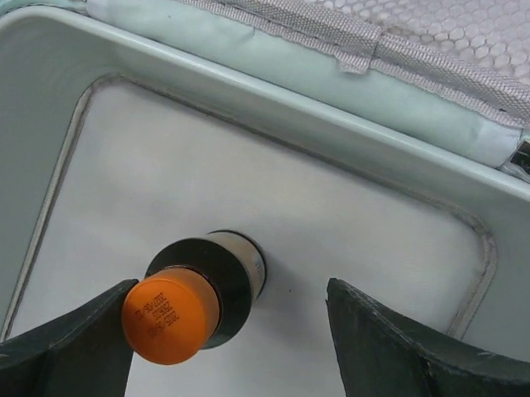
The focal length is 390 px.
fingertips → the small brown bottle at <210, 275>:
14 mm.
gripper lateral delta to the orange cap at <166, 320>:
Left by 20 mm.
